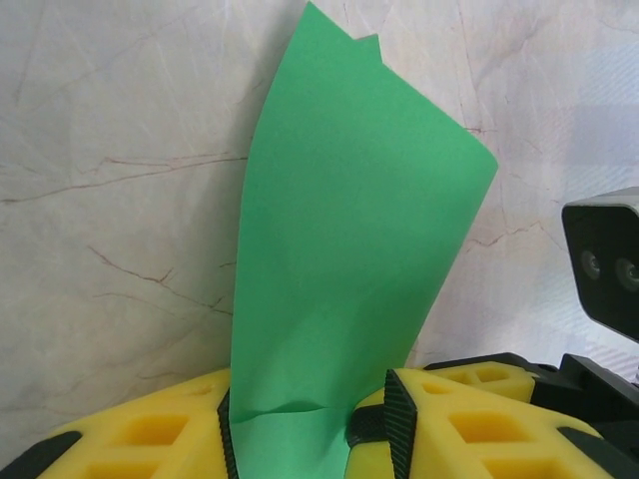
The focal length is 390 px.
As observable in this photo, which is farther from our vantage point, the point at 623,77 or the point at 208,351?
the point at 623,77

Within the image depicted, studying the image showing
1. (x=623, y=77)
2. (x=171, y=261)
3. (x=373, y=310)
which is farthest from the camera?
(x=623, y=77)

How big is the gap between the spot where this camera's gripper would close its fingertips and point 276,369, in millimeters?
13

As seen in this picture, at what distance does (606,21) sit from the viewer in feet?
0.694

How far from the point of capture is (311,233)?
9.8cm

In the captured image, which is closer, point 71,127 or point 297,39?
point 71,127

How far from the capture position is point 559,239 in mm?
231

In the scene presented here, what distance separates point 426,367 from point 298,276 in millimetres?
88

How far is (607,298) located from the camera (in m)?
0.129

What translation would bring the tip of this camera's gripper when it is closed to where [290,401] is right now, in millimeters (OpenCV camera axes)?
(-7, 8, 12)

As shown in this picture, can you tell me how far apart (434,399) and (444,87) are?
0.106m

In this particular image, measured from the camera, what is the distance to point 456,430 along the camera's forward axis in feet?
0.204

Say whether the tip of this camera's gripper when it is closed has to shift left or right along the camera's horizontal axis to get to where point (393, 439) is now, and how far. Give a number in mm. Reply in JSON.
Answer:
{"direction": "right", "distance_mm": 17}

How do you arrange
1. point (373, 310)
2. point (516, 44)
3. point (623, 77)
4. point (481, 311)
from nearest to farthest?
point (373, 310)
point (516, 44)
point (481, 311)
point (623, 77)

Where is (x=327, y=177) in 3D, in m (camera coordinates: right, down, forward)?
(0.004, -0.016, 0.098)

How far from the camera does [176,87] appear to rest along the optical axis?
7.9 cm

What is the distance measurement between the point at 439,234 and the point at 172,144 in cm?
8.5

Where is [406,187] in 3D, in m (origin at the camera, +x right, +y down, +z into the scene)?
(0.027, -0.015, 0.113)

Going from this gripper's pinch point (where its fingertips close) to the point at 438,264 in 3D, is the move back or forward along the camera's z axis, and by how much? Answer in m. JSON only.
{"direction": "forward", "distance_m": 0.038}

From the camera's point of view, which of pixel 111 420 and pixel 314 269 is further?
pixel 314 269

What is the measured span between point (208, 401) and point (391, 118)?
83mm

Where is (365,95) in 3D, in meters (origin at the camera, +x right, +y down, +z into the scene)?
(0.014, -0.038, 0.102)

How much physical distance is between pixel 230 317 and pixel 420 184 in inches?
2.60

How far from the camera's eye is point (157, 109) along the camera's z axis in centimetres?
7.8

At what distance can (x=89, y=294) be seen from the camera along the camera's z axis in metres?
0.077

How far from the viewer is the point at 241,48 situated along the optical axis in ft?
0.284

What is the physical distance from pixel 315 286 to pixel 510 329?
0.513 feet
